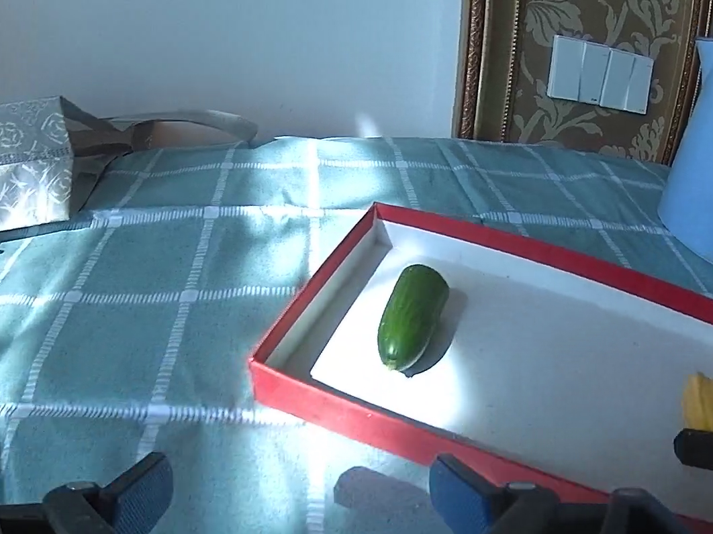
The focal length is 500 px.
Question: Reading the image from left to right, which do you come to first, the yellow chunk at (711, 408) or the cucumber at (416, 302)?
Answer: the cucumber

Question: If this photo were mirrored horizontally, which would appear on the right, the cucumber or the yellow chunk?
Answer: the cucumber

